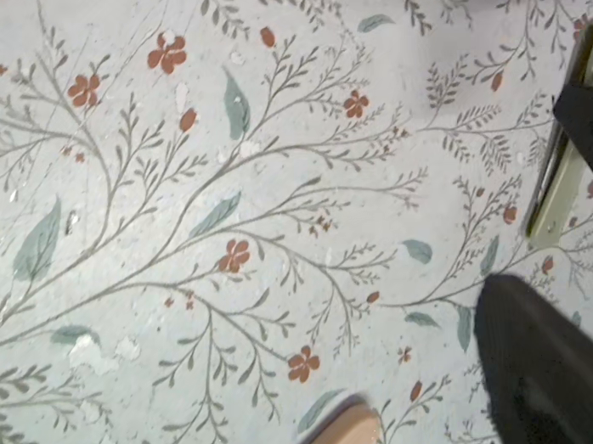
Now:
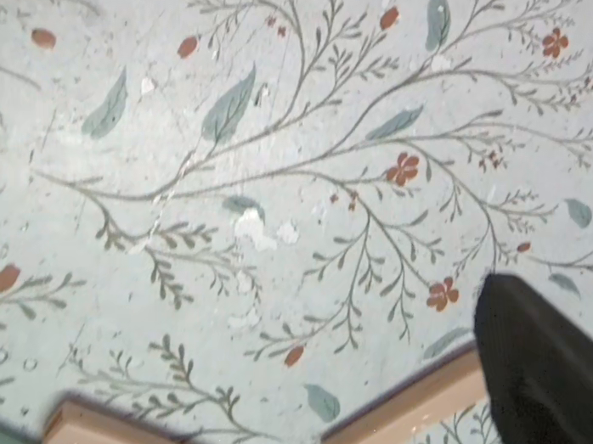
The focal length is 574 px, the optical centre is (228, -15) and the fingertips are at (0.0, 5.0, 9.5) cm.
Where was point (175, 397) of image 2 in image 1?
out of view
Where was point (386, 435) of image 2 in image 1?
out of view
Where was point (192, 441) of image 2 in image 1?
out of view
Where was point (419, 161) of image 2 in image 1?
[249, 244]
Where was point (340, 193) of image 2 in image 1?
[174, 295]
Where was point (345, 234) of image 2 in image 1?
[188, 334]
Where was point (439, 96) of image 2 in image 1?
[255, 179]
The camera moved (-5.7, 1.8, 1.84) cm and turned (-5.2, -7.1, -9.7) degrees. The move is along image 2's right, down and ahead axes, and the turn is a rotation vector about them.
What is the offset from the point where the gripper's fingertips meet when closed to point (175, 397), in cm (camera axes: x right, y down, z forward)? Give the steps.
Match in image 1: out of view, so can't triangulate
Depth ~ 23.8 cm
Right of the camera ~ -2.2 cm
Down from the camera ~ 16.0 cm
Offset = (right, down, depth) - fingertips = (-2.2, 16.0, 23.8) - (0.0, 5.0, 9.5) = (-2.2, 11.0, 14.3) cm
Would the fingertips close on that exact spot? no
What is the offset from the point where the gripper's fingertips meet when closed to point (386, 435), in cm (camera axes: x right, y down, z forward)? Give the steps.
Match in image 1: out of view, so can't triangulate
Depth ~ 26.9 cm
Right of the camera ~ 7.5 cm
Down from the camera ~ 19.9 cm
Offset = (right, down, depth) - fingertips = (7.5, 19.9, 26.9) - (0.0, 5.0, 9.5) = (7.5, 14.9, 17.4) cm
Would the fingertips close on that exact spot? no
